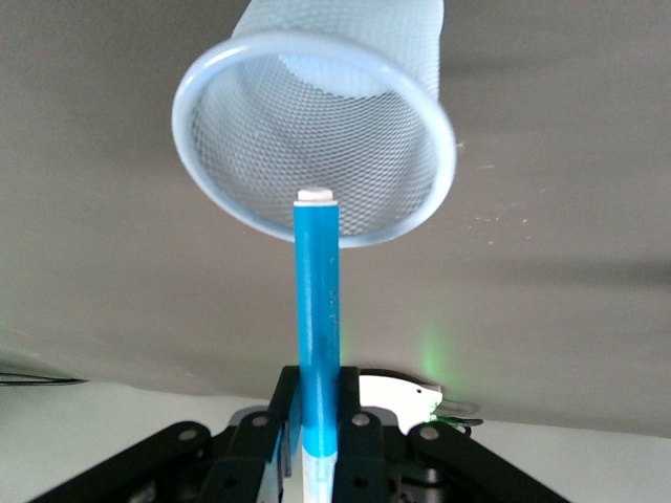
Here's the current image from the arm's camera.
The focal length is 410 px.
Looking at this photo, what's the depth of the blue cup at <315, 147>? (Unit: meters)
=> 0.186 meters
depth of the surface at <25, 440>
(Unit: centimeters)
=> 97.4 centimeters
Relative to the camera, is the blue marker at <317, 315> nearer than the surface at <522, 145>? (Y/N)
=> Y
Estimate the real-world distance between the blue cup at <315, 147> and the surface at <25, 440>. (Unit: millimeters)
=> 1196 millimeters
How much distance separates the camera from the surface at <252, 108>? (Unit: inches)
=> 6.5 inches
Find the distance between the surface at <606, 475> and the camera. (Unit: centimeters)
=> 71.9 centimeters
